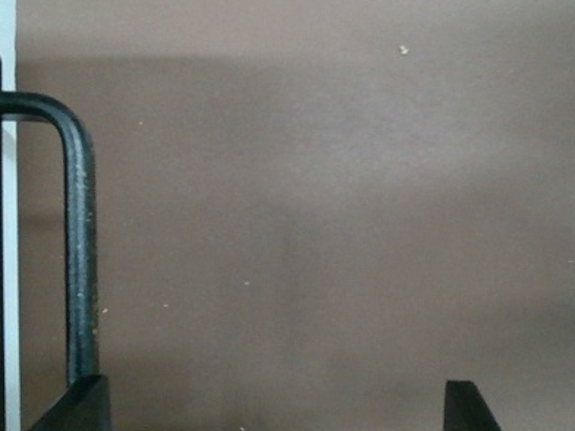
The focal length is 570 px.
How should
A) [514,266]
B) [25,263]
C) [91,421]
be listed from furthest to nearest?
[514,266] > [25,263] > [91,421]

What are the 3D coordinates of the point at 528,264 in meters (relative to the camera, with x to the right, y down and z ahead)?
(0.145, 0.029, 0.335)

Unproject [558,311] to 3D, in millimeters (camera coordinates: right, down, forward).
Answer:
(163, 58, 335)

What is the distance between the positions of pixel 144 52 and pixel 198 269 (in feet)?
0.42

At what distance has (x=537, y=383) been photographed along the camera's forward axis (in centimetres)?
33.2

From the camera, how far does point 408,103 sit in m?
0.33

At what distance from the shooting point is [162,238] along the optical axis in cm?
32.0

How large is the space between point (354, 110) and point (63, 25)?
0.17m

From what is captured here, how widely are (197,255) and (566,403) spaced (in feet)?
0.77

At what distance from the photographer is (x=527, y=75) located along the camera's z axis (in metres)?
0.34

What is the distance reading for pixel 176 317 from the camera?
0.32 meters

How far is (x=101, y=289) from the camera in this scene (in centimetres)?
31.7

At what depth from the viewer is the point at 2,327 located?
16.1 cm

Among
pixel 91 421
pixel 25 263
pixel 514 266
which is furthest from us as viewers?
pixel 514 266

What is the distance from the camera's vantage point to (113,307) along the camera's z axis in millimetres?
317

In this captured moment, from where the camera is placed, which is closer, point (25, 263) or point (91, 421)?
point (91, 421)

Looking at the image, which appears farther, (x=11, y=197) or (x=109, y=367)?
(x=109, y=367)

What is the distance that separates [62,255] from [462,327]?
0.754ft

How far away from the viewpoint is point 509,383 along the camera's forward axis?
13.02 inches

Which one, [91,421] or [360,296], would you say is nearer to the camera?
[91,421]

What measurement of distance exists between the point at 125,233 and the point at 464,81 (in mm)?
218

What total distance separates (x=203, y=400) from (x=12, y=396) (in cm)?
16.4

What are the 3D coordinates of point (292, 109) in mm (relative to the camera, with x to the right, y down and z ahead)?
(3, -62, 329)
